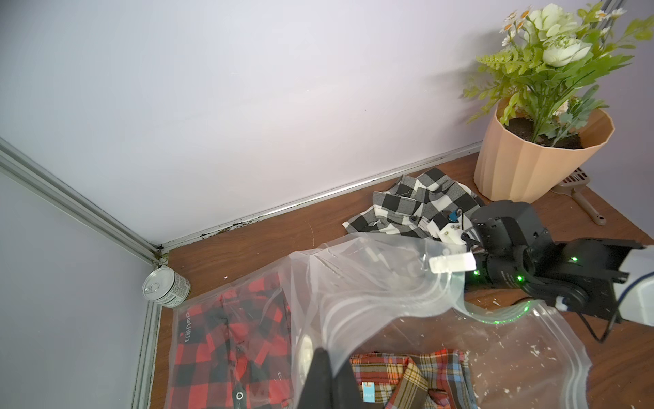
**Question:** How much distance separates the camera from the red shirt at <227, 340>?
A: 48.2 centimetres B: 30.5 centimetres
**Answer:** A

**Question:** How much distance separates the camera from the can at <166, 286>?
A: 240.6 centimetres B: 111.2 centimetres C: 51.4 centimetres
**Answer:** C

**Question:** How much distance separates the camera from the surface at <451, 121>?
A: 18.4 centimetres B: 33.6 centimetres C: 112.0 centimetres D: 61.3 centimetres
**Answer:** D

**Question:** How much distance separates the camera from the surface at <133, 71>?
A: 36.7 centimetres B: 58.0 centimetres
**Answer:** A

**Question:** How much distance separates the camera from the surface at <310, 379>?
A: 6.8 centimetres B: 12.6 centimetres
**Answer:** A

